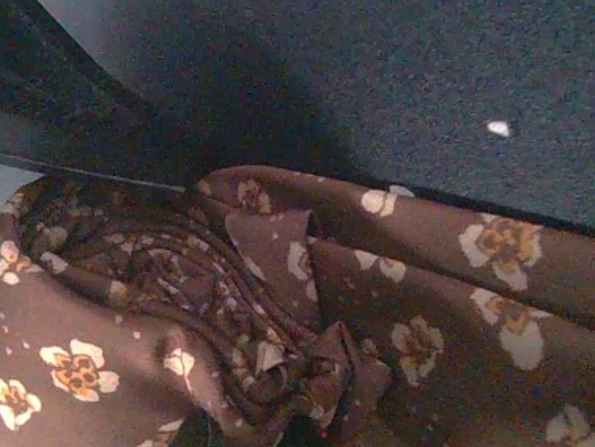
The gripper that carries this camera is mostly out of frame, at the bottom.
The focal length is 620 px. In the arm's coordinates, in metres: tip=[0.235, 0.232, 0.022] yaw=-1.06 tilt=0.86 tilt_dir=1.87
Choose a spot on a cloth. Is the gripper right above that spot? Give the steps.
Cloth: pixel (518, 386)
Where the gripper would land: (330, 397)
Offset right in the picture ≈ 0.033 m
Offset up in the picture ≈ 0.019 m
Picture right, in the arm's axes = (cos(yaw), sin(yaw)) = (cos(-1.06), sin(-1.06)) = (0.489, -0.872)
Picture up, in the arm's axes = (-sin(yaw), cos(yaw)) = (0.872, 0.489)
Move = offset right * picture right + offset up * picture up = 0.033 * (0.489, -0.872) + 0.019 * (0.872, 0.489) = (0.033, -0.019) m
New position = tip + move = (0.235, 0.232) + (0.033, -0.019) = (0.268, 0.213) m
Distance to move = sqrt(0.033^2 + (-0.019)^2) = 0.038 m
Lined up (within 0.02 m)? 0.038 >= 0.02, so no
